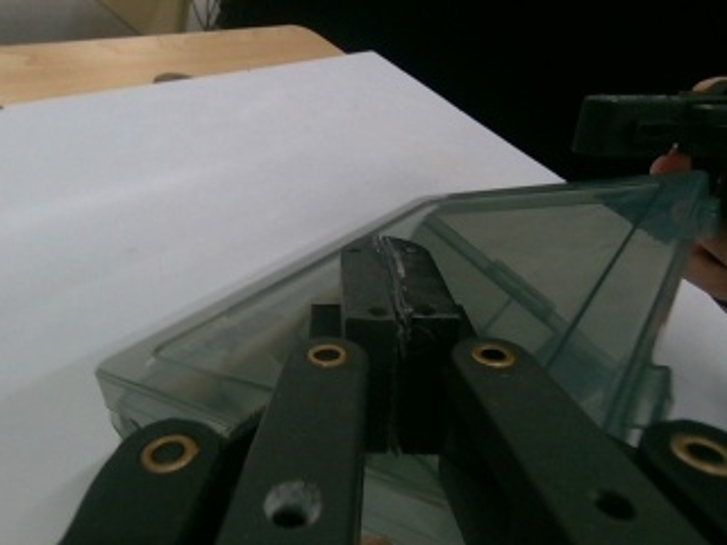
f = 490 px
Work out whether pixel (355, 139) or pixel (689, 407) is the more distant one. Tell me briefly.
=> Pixel (355, 139).
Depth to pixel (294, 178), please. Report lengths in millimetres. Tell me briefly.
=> It's about 331 mm away.
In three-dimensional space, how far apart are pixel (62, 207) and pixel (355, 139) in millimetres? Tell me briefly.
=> Approximately 230 mm.
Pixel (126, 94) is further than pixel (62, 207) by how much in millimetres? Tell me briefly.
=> Around 86 mm deeper.
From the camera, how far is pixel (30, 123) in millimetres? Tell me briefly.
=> About 266 mm from the camera.
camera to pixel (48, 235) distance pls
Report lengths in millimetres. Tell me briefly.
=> Roughly 221 mm from the viewpoint.
